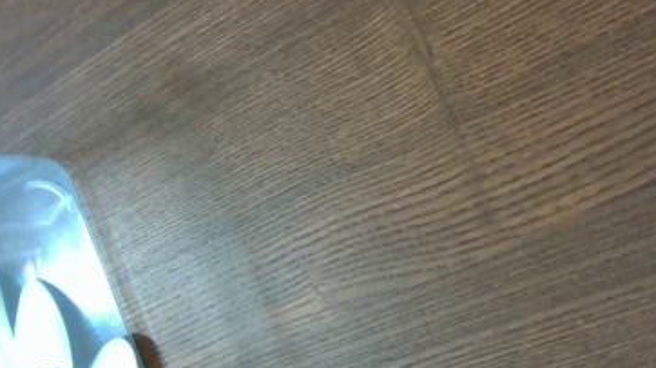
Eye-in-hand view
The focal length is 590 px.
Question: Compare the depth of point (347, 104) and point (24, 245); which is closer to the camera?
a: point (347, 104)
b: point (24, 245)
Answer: a

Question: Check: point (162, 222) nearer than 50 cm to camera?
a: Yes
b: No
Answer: a

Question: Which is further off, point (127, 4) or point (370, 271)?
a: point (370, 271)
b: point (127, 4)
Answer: b

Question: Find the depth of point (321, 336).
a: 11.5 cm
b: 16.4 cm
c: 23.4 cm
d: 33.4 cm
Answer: c

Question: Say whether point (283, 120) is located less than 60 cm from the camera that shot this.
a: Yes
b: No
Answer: a

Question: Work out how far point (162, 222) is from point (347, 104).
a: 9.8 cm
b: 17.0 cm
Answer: a

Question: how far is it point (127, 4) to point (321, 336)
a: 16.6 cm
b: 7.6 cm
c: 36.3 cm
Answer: a

